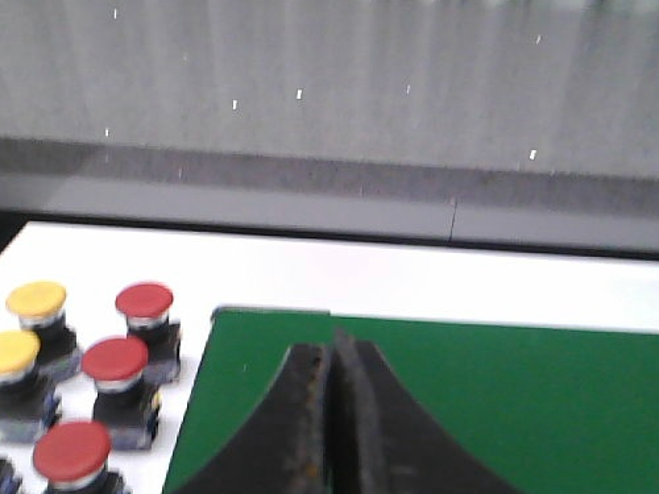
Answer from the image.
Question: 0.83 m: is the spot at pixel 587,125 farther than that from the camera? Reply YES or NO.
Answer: NO

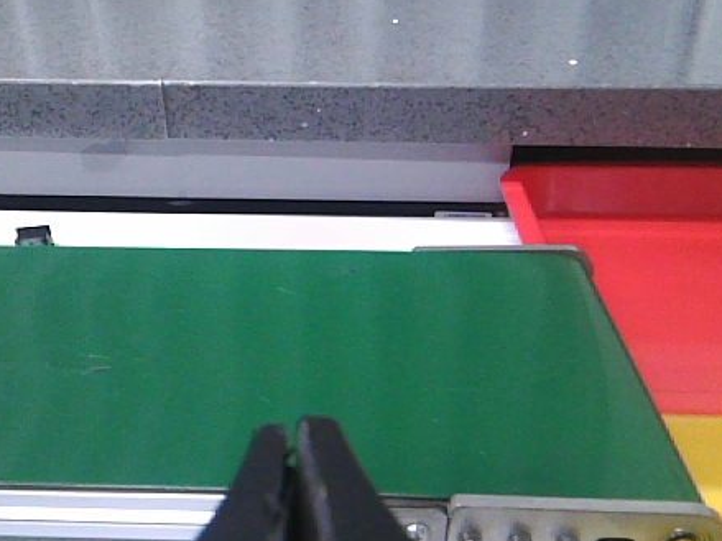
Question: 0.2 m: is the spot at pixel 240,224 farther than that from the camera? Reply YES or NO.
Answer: YES

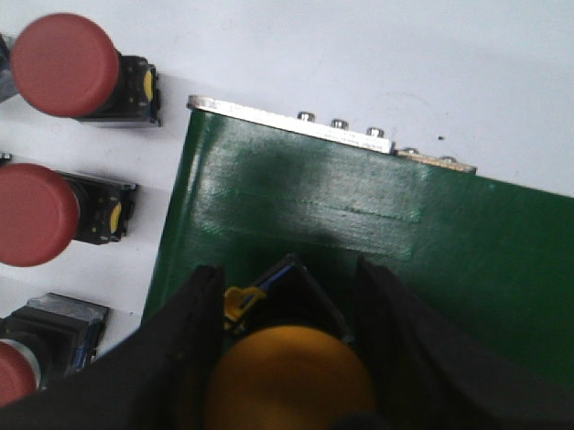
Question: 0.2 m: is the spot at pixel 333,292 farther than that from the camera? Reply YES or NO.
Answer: NO

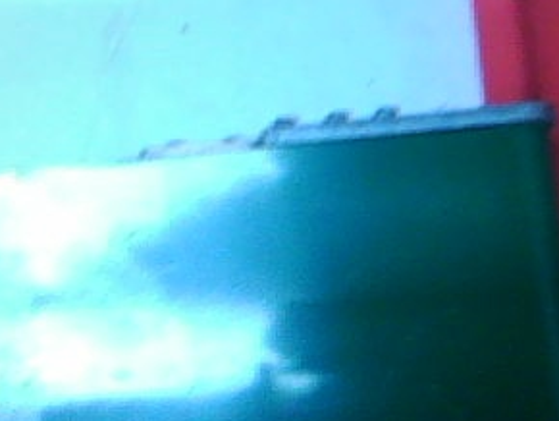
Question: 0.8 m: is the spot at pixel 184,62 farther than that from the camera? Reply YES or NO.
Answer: NO

